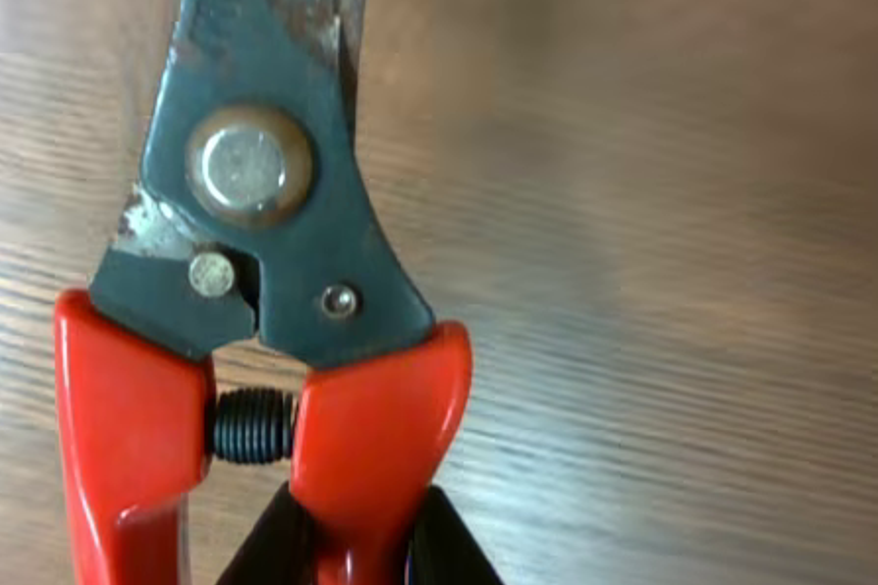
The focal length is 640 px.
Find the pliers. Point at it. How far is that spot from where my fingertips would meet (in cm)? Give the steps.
Where the fingertips would meet: pixel (362, 512), depth ≈ 9.5 cm
Pliers: pixel (248, 254), depth ≈ 7.6 cm
Forward = object depth - fingertip depth = 7.6 - 9.5 = -1.9 cm
Right of the fingertips ≈ -1.4 cm
Down from the fingertips ≈ -3.8 cm
Distance = √(forward² + right² + down²) = √((-1.9)² + (-1.4)² + (-3.8)²) = 4.5 cm
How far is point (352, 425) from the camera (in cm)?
7.9
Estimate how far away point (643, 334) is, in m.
0.138
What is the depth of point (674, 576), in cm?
16.4
